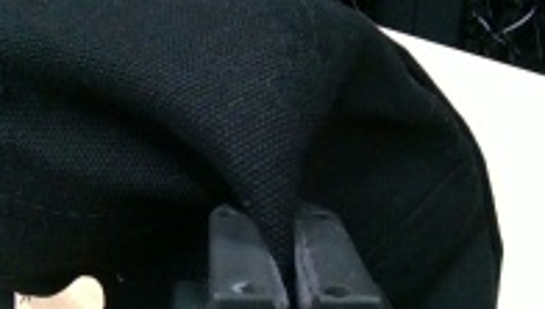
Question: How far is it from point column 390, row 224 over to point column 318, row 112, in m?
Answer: 0.050m

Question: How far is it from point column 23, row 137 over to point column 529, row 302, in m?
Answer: 0.299m

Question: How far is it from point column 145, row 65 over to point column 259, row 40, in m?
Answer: 0.020m

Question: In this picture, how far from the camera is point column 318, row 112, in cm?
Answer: 10.4cm

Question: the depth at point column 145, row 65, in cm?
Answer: 9.5cm

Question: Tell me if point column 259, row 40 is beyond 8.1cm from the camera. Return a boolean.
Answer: True

